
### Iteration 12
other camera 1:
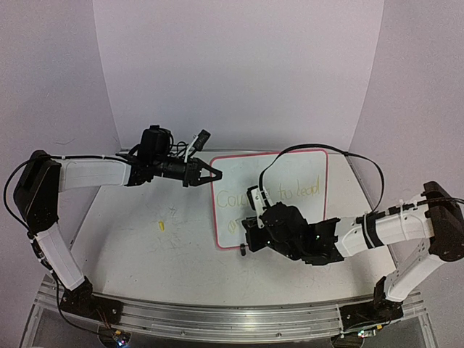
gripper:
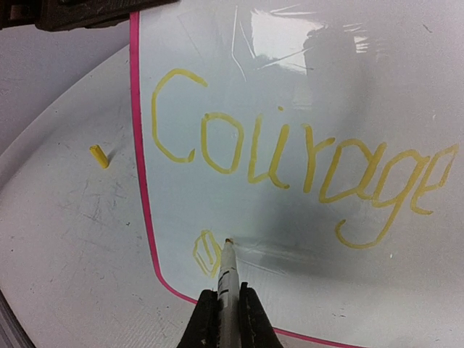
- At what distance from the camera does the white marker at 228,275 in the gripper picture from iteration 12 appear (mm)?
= 101

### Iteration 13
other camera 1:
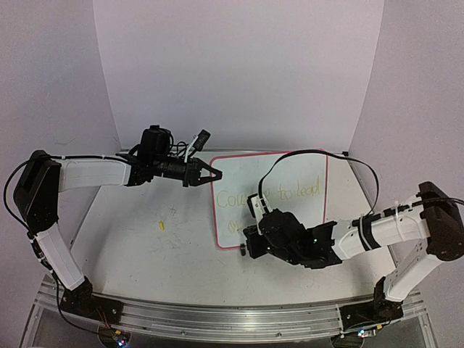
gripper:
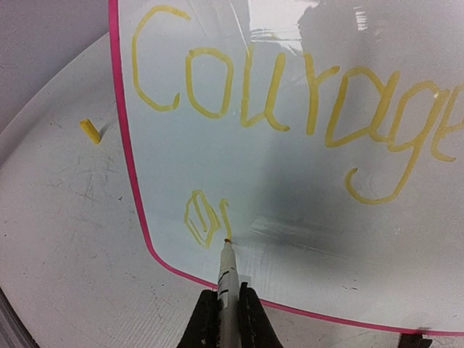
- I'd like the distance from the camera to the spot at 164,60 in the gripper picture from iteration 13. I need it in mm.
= 99
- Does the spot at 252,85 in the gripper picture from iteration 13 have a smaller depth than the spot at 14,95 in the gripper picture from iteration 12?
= Yep.
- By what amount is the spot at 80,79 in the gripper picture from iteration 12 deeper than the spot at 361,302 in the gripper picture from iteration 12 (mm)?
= 402
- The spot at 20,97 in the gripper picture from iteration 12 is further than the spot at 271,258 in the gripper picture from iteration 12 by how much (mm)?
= 281
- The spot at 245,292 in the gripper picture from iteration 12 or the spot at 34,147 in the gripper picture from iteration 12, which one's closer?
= spot at 245,292 in the gripper picture from iteration 12
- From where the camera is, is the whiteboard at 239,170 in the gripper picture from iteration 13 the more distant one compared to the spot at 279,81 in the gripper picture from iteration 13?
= Yep.
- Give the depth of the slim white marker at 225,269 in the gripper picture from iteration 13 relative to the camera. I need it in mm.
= 106
